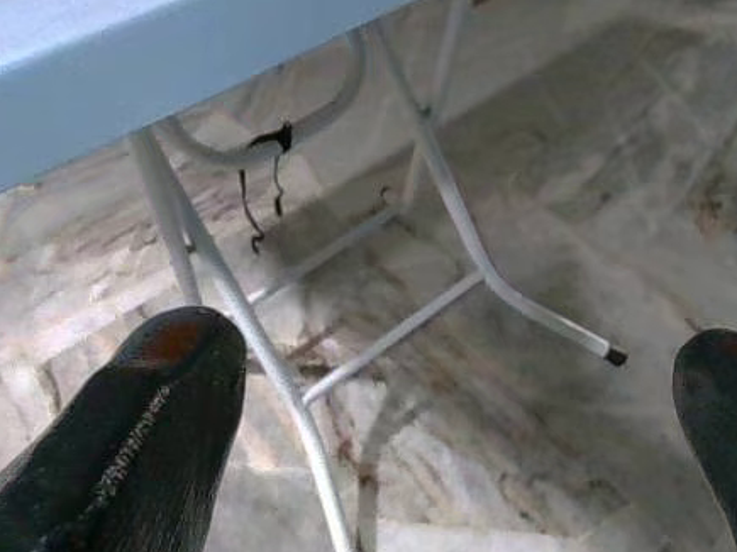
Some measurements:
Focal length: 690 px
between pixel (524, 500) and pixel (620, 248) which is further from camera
pixel (620, 248)
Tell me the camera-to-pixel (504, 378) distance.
approx. 100.7 cm
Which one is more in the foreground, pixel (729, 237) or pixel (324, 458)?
pixel (324, 458)
